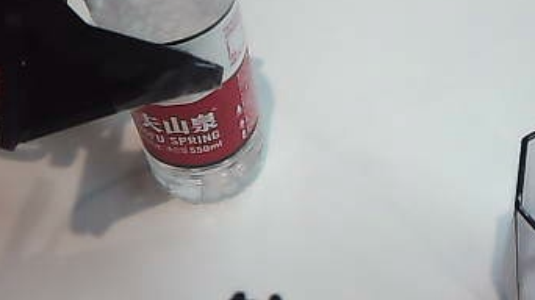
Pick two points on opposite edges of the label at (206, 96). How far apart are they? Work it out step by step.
Physical span ≈ 6.2 cm
Edges: (143, 139), (251, 67)
Apparent span = √((251 - 143)² + (139 - 67)²) = 130 px
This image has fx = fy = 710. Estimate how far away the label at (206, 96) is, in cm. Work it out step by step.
Distance = focal length × physical span / apparent span = 710 × 6.2 / 130 = 33.9 cm
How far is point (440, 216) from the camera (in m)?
0.376
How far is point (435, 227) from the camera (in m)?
0.372
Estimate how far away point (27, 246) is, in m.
0.379
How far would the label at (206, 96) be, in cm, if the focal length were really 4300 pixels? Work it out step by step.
Distance = focal length × physical span / apparent span = 4300 × 6.2 / 130 = 205.1 cm
